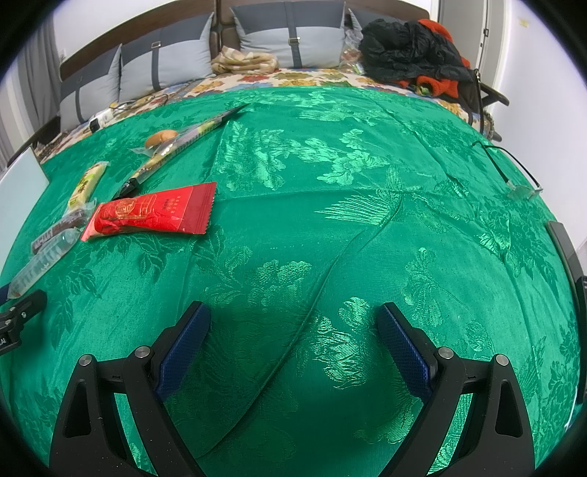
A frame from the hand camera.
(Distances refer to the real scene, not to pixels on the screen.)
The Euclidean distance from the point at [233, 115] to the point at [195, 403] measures 32.5cm.
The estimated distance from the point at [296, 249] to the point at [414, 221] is 9.4cm.
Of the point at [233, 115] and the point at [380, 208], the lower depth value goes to the point at [380, 208].
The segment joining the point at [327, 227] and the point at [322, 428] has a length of 12.1cm.
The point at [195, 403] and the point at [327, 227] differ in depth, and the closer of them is the point at [195, 403].
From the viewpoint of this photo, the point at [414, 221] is 15.4cm away.
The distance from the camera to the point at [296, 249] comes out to 14.0cm.
